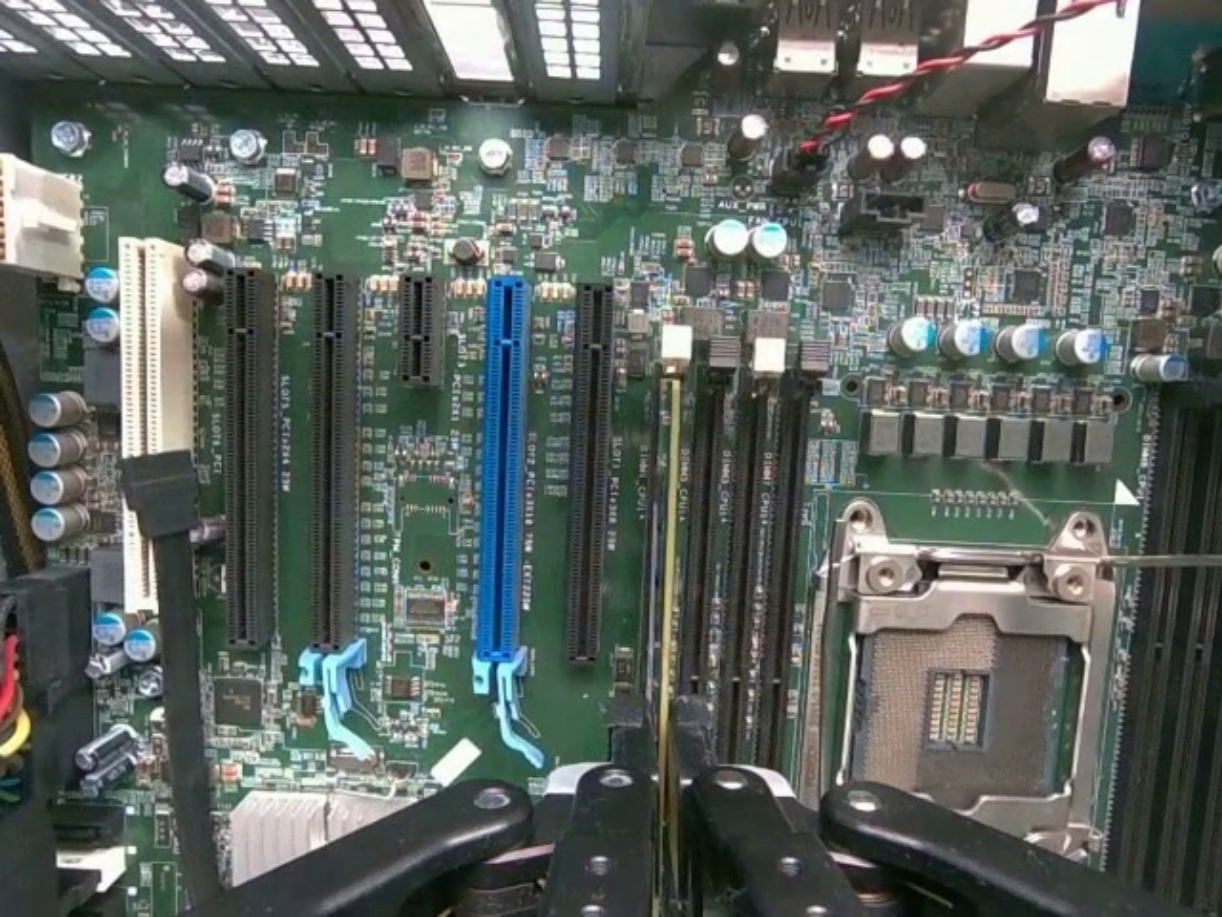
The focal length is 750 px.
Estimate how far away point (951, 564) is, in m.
0.185
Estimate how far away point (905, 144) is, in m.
0.167
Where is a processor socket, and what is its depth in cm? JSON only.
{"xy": [967, 690], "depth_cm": 18.9}
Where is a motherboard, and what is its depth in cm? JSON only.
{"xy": [440, 232], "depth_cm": 18.0}
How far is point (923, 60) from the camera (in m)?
0.164
